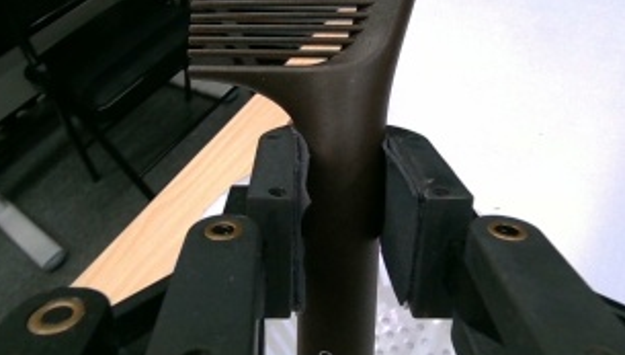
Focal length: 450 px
Q: How far from the camera would you say the spatula near (341, 72) is, in cm? A rough figure will do.
A: approximately 9 cm
Q: Please determine how far apart the spot at pixel (89, 183) and the spatula near (341, 72) are. (Unit: cm) A rough figure will do.
A: approximately 156 cm
Q: What's the spatial distance between the spot at pixel (472, 3) and the spot at pixel (388, 152), in cm? A rough figure will do.
A: approximately 41 cm
Q: How much depth separates the spot at pixel (388, 152) from the spot at pixel (89, 183), in cm? A rough figure will do.
A: approximately 137 cm
Q: Which one is closer to the lens, the spot at pixel (220, 234) or the spot at pixel (39, 103), in this image?
A: the spot at pixel (220, 234)
Q: Which of these two is further from the camera: the spot at pixel (380, 150), the spot at pixel (472, 3)?
A: the spot at pixel (472, 3)
Q: What distance is the spot at pixel (52, 267) from the camera at, in cm? A rough figure will do.
A: approximately 125 cm
